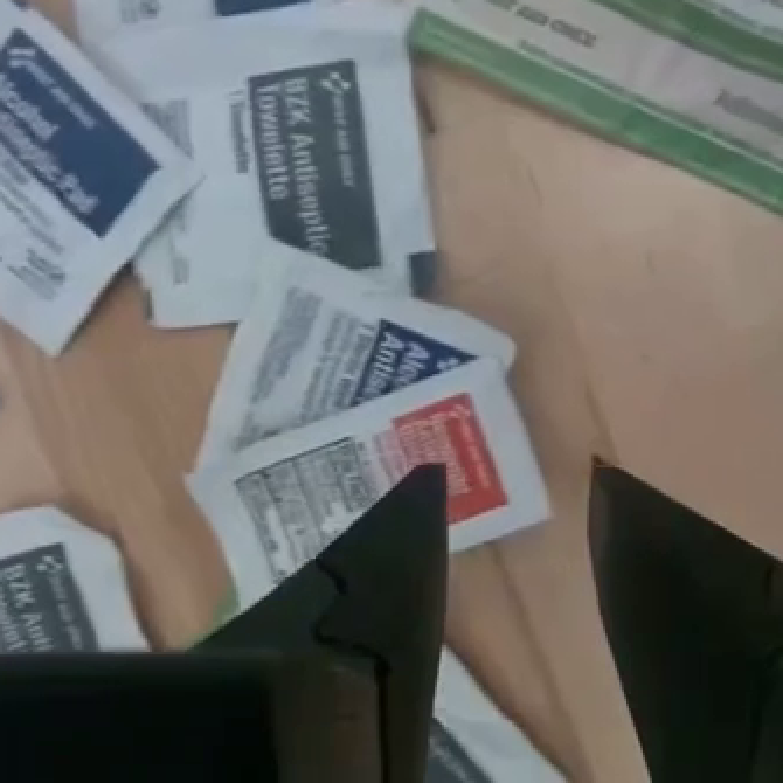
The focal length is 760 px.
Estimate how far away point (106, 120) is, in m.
0.140
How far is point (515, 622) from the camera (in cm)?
14.4
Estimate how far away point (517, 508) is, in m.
0.140
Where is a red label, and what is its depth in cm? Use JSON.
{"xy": [442, 440], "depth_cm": 14.0}
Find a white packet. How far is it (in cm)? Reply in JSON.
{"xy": [29, 176], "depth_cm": 14.2}
